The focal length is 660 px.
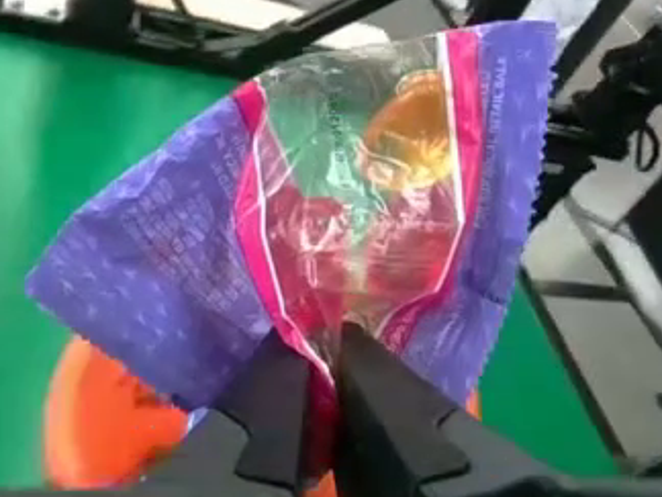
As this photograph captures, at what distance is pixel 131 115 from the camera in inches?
20.90

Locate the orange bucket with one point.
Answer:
(111, 432)

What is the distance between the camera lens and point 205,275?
0.349 ft

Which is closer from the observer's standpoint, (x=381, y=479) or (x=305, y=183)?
(x=381, y=479)

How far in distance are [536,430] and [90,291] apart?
0.445 m

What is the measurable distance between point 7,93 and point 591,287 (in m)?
2.209

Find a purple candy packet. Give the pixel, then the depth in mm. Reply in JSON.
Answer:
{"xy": [356, 219], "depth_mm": 109}

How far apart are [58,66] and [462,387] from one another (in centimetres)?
51.9

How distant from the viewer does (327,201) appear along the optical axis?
0.109m

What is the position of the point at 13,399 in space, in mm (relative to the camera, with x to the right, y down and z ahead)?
(-169, 81, 336)

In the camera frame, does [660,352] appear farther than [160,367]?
Yes

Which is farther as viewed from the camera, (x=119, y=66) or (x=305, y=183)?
(x=119, y=66)

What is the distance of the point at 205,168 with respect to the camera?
0.107m

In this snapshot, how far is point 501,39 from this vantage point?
11.5 centimetres

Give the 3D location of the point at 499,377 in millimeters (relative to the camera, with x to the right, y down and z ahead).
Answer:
(124, 96, 512)

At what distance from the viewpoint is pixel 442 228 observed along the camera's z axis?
0.112m

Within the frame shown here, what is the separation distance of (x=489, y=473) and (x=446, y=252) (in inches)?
2.08

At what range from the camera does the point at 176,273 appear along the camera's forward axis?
0.106 meters

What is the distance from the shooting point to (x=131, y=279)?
10.5 cm
